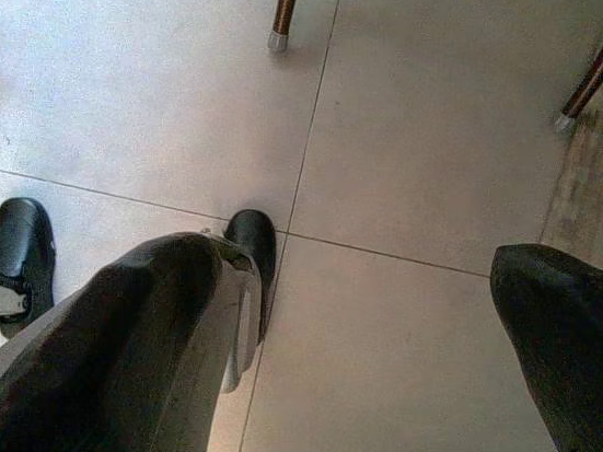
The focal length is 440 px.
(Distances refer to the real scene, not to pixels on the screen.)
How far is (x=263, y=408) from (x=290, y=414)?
0.133 ft

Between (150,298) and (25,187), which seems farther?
(25,187)

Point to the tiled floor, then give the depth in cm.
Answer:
(418,135), 61.6 cm

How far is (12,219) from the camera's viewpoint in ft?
1.94

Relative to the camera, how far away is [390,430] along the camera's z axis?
0.64 meters

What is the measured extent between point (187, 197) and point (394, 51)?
1.156 ft

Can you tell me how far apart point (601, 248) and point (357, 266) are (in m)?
0.36

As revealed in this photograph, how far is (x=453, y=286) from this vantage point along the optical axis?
24.83 inches

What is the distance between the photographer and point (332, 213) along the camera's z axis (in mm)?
622

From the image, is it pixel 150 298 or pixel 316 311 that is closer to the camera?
pixel 150 298

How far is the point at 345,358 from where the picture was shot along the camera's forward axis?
2.075 ft

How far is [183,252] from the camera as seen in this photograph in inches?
3.56

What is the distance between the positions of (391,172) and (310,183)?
0.379ft

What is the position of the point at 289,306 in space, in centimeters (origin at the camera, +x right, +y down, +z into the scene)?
(-1.7, 11.5, 62.7)

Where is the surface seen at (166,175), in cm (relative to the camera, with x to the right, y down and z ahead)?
(-18.8, -7.1, 61.5)

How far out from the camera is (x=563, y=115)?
610mm

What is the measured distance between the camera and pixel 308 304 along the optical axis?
628 millimetres
